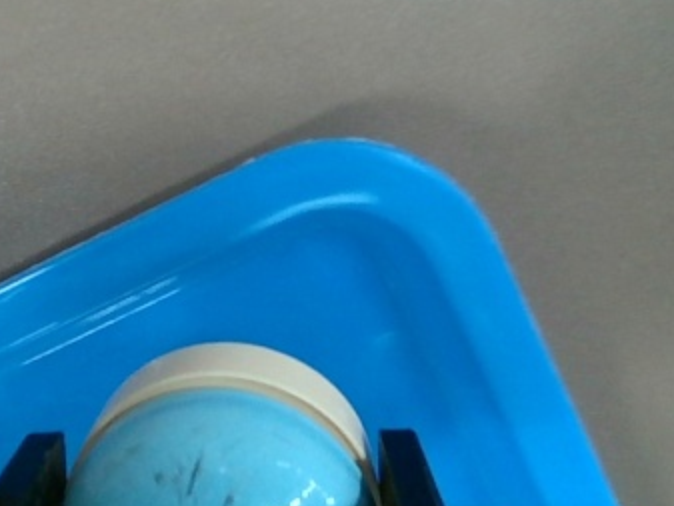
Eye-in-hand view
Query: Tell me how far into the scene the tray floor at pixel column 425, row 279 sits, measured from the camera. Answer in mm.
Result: 171 mm
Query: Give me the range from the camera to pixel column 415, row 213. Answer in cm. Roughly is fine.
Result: 16 cm
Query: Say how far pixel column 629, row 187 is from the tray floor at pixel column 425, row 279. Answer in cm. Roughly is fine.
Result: 6 cm
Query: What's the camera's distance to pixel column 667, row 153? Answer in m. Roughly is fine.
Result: 0.19 m
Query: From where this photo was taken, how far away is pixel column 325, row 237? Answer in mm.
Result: 190 mm
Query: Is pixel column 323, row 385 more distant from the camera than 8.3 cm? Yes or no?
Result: yes
